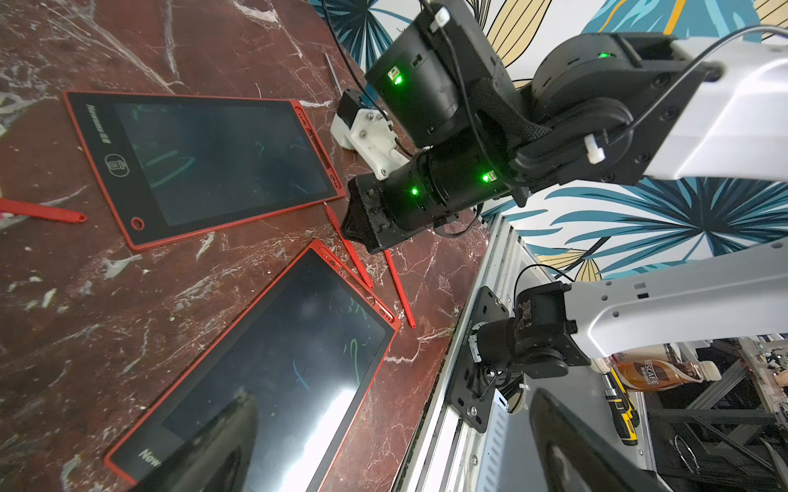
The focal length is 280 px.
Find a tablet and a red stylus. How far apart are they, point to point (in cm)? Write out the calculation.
Tablet: at (200, 165), depth: about 27.5 cm
Red stylus: at (329, 212), depth: about 35.0 cm
Offset across the image: about 11.7 cm
Depth offset = 35.0 - 27.5 = 7.5 cm
Straight-line distance = sqrt(offset across the image^2 + depth offset^2) = sqrt(11.7^2 + 7.5^2) = 13.9 cm
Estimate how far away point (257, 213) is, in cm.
29.2
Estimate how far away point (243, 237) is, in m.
0.277
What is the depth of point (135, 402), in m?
0.193
